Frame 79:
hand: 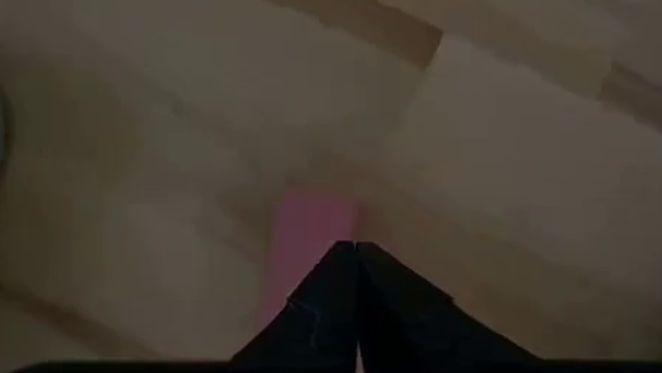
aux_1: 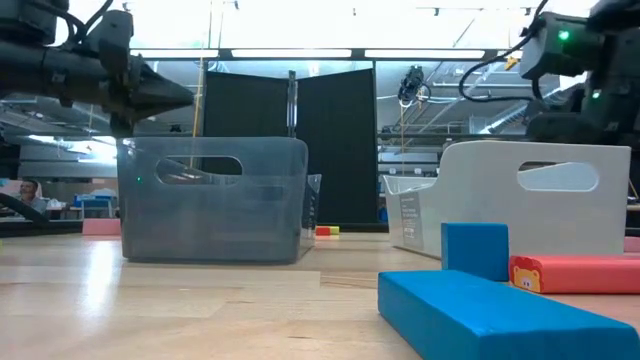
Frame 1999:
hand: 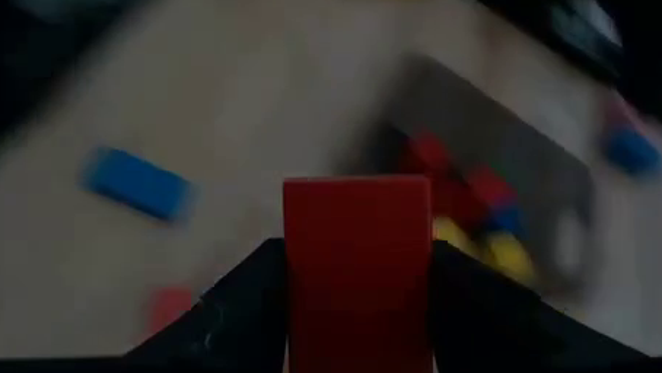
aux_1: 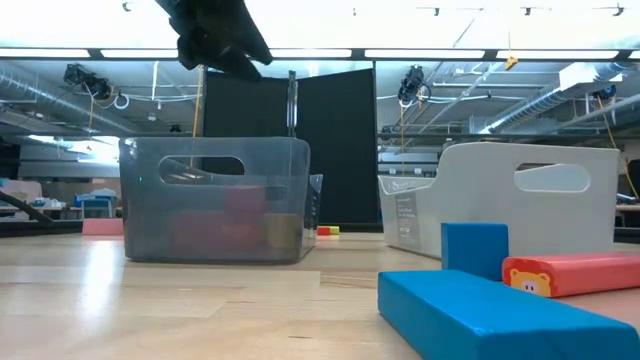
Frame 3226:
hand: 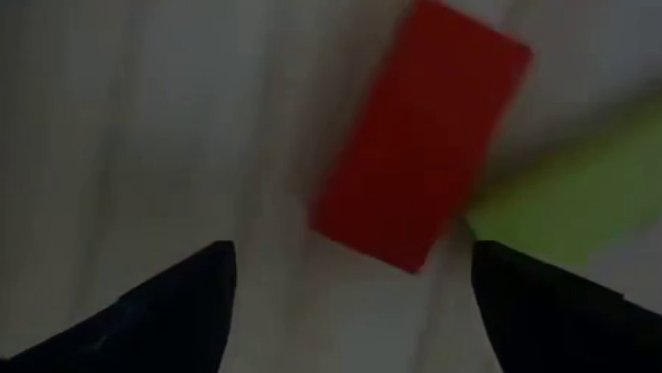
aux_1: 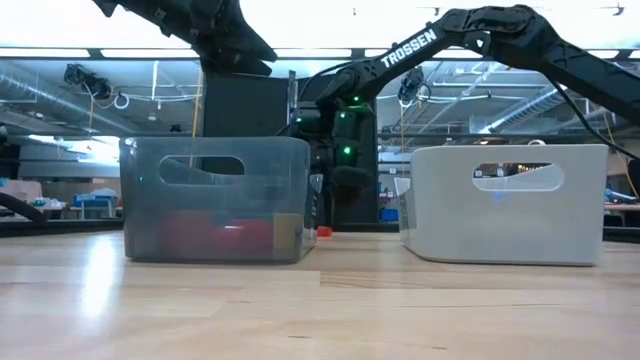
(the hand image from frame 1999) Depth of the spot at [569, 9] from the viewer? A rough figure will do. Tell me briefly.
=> Maybe 611 millimetres.
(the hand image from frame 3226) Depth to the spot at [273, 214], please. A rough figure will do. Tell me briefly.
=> 125 millimetres or so.
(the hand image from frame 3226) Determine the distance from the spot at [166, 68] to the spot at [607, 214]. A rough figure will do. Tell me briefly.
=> They're about 113 millimetres apart.
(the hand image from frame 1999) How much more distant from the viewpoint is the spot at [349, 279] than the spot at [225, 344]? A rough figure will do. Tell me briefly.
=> My estimate is 35 millimetres.
